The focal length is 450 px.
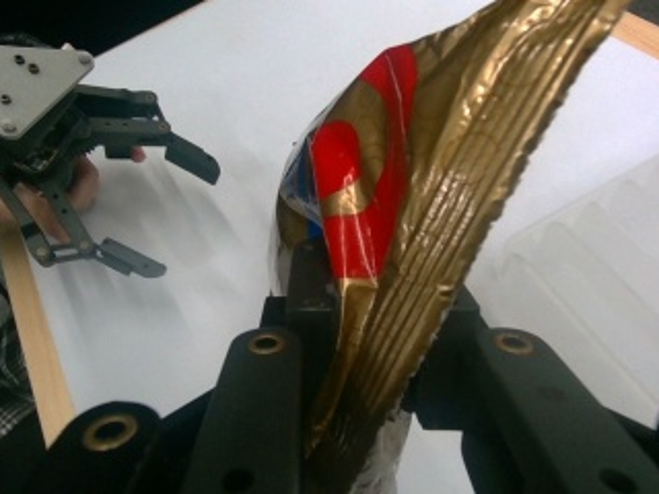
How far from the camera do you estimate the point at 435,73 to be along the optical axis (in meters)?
0.072

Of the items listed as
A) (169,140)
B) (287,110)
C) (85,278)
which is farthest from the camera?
(287,110)

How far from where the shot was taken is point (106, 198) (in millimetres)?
371

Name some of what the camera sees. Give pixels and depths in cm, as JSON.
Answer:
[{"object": "bag", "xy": [412, 186], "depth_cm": 7.1}]

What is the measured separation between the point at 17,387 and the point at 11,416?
30 millimetres

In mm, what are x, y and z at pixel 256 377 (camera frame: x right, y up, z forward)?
(-11, -19, 65)

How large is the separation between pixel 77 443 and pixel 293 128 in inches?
13.65

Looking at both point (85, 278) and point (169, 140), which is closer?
point (169, 140)

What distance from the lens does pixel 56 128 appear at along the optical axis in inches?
10.17

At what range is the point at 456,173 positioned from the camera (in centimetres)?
6.6

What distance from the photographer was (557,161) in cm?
32.3

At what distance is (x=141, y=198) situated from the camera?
36.6 cm

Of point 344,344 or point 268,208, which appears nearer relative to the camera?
point 344,344

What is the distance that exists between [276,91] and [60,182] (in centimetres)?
20.8

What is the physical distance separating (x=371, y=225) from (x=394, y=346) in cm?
2.1

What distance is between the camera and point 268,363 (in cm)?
6.8

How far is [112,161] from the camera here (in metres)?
0.392

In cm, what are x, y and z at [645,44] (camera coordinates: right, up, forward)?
(27.2, 17.5, 38.6)
